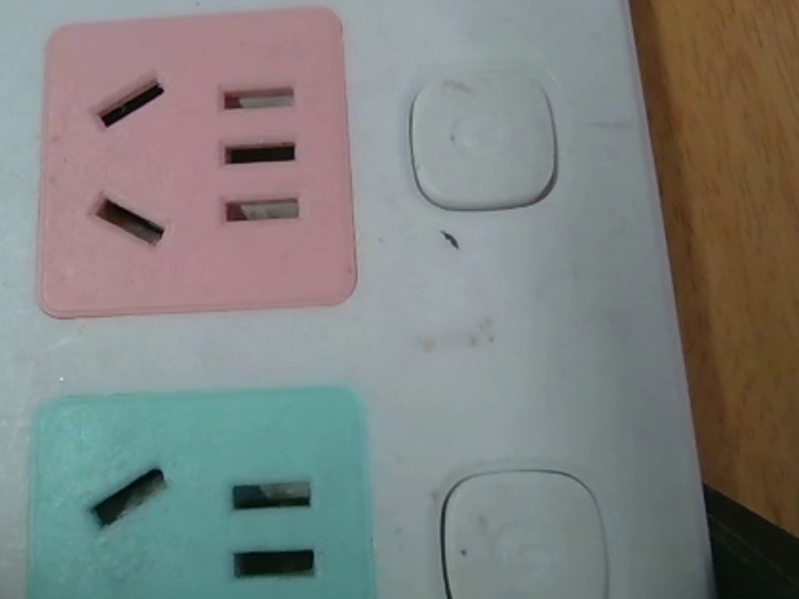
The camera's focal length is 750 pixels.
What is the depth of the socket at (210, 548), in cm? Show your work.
True size ≈ 3.3 cm
Edge pixels: (29, 548), (371, 548)
Size in pixels = 371 - 29 = 342 px
Depth = focal length × true size / size in pixels = 750 × 3.3 / 342 = 7.2 cm
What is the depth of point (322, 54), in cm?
8.2
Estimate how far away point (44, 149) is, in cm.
8.1
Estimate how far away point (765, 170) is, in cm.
10.7
